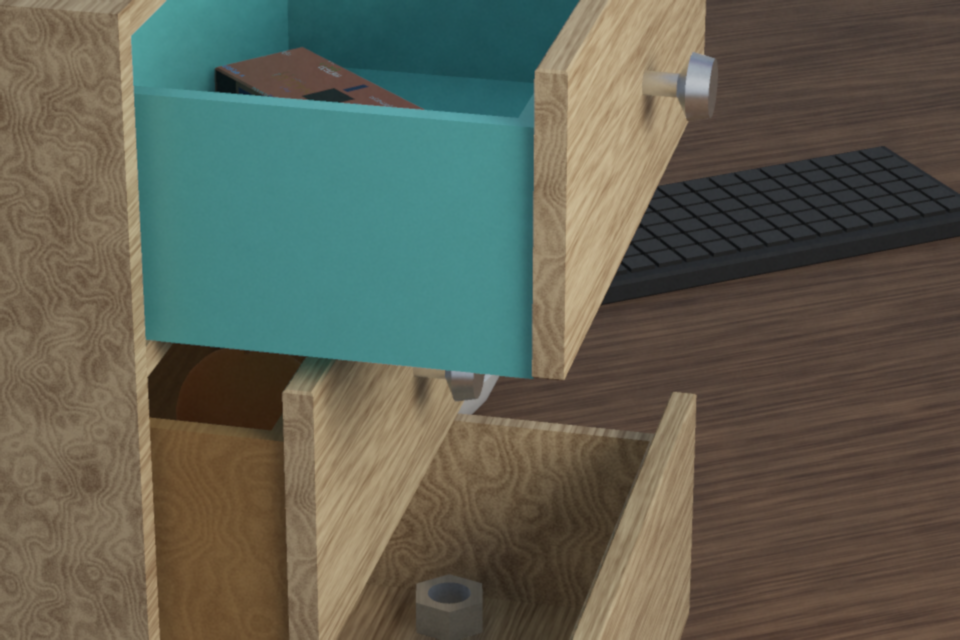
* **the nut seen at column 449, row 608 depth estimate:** 1.51 m
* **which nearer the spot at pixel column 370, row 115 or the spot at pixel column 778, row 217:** The spot at pixel column 370, row 115
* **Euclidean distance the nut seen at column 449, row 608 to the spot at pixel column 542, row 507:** 0.07 m
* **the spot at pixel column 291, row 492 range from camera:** 1.20 m
